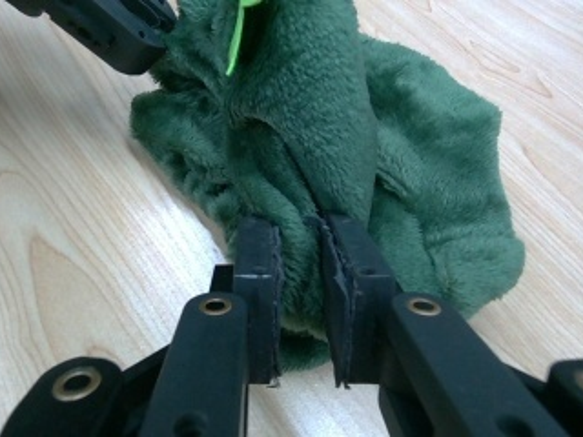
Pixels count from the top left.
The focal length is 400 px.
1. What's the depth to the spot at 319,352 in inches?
4.8
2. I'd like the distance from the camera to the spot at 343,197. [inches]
4.1
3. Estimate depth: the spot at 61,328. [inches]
5.6
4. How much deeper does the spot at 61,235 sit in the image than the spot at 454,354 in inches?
4.1
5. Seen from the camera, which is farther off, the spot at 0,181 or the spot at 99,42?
spot at 0,181
